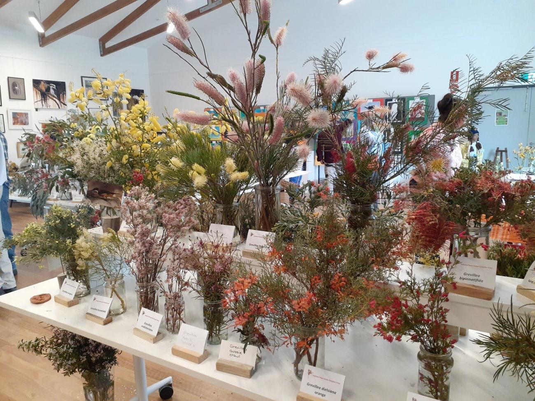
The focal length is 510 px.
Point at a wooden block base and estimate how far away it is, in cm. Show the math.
Position in the image: (472, 290)
Opposite edges: (445, 286), (494, 294)
Apparent size = √((494 - 445)² + (294 - 286)²) = 50 px
Real size ≈ 10.5 cm
Depth = focal length · real size / apparent size = 510 · 10.5 / 50 = 107.1 cm
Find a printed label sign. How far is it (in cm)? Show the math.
Position in the image: (238, 353)
Opposite edges: (219, 348), (256, 358)
Apparent size = √((256 - 219)² + (358 - 348)²) = 38 px
Real size ≈ 8.7 cm
Depth = focal length · real size / apparent size = 510 · 8.7 / 38 = 116.8 cm
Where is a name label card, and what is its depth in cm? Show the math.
Position in the image: (475, 272)
Opposite edges: (452, 267), (495, 275)
Apparent size = √((495 - 452)² + (275 - 267)²) = 44 px
Real size ≈ 9.4 cm
Depth = focal length · real size / apparent size = 510 · 9.4 / 44 = 109.0 cm
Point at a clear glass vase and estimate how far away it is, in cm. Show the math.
Position in the image: (308, 349)
Opposite edges: (300, 379), (312, 328)
Apparent size = √((312 - 300)² + (379 - 328)²) = 52 px
Real size ≈ 11.5 cm
Depth = focal length · real size / apparent size = 510 · 11.5 / 52 = 112.8 cm
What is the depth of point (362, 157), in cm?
118.3
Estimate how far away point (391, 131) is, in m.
1.23
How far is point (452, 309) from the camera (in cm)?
111.4
